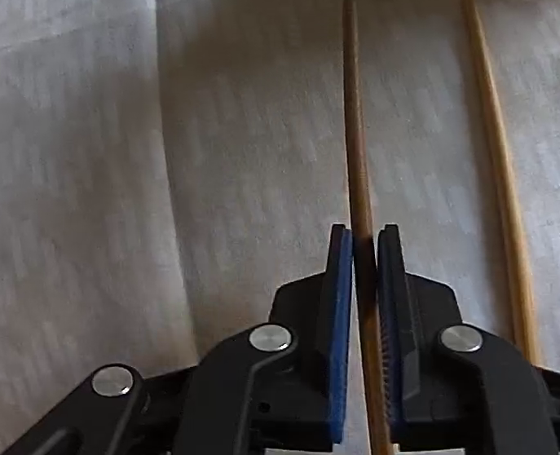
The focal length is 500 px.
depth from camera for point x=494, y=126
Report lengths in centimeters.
15.1 centimeters.

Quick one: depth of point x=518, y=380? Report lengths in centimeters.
7.0 centimeters.

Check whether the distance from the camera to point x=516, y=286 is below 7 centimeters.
No.

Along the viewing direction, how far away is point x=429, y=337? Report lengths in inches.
3.4 inches.

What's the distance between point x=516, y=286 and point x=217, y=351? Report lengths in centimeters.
10.5 centimeters.

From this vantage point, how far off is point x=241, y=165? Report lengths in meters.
0.159 meters.

